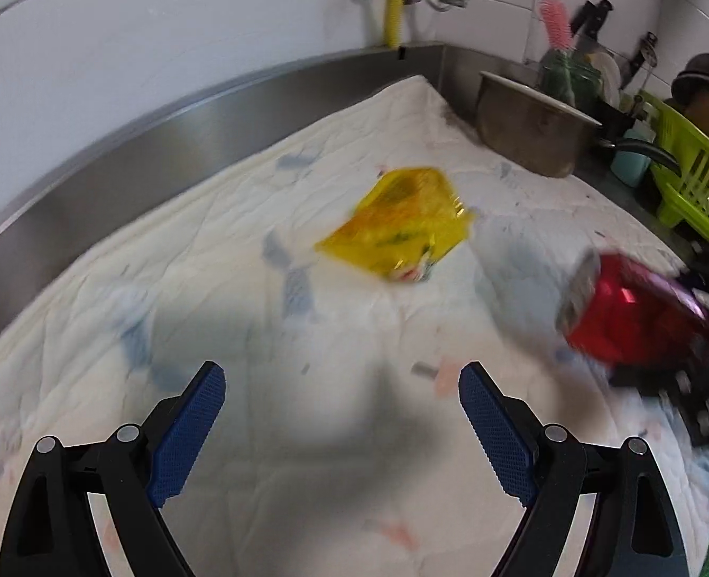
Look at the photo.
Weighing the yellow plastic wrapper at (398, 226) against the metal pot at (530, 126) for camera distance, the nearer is the yellow plastic wrapper.
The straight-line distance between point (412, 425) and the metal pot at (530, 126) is 0.360 m.
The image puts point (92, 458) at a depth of 0.053 m.
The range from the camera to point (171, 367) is 0.166 m.
